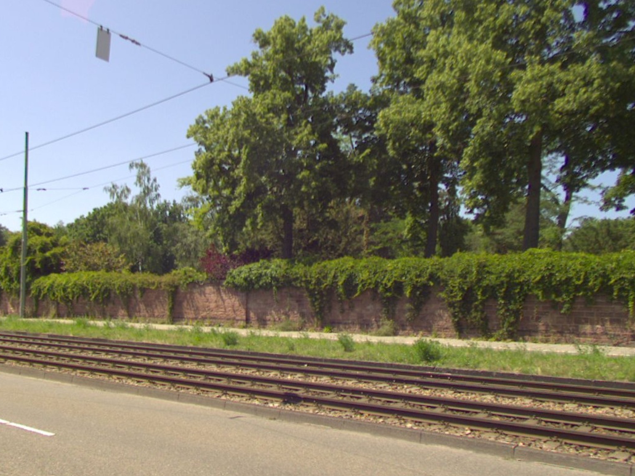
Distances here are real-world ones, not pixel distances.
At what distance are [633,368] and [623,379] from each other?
1.34 feet

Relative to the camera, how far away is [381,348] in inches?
605

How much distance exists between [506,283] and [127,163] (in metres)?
42.5

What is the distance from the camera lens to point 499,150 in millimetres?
24326

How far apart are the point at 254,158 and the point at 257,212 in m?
2.44

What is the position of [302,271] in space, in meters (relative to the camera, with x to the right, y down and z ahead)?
(-0.67, 1.31, 25.12)

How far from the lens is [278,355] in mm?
15217

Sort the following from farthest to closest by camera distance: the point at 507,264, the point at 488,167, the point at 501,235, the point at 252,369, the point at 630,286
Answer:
1. the point at 501,235
2. the point at 488,167
3. the point at 507,264
4. the point at 630,286
5. the point at 252,369

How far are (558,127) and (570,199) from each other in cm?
2898

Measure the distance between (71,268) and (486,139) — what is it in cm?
2487

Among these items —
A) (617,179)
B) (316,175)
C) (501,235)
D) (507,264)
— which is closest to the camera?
(507,264)

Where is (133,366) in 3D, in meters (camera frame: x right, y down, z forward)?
(-3.62, 2.45, 11.63)

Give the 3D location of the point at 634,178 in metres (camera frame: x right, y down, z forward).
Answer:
(13.74, -2.48, 29.90)

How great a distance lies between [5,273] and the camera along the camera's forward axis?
3830 cm

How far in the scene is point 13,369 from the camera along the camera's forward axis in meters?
12.2

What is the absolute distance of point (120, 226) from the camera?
53017 mm

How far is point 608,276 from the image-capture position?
19.6 meters

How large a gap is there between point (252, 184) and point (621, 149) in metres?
13.7

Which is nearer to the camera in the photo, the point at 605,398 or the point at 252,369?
the point at 605,398

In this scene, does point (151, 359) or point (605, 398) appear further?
point (151, 359)

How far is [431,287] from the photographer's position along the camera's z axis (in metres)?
22.6

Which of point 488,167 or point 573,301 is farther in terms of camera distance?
point 488,167

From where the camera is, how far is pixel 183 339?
18.7 meters
